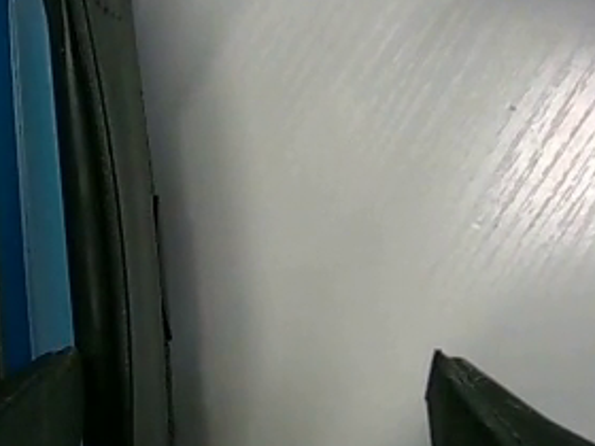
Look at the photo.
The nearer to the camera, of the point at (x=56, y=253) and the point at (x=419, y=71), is the point at (x=56, y=253).
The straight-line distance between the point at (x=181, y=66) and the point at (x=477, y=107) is 8.7 centimeters.
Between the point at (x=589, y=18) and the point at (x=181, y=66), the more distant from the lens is the point at (x=181, y=66).
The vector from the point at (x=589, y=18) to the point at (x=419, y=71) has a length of 4.4 centimeters.
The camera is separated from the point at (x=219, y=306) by 23.8 centimeters.
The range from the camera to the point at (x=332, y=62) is 23.3 centimeters.
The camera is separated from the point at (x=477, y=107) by 22.0 centimeters.
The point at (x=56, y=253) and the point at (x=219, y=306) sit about 8.1 centimeters from each other.
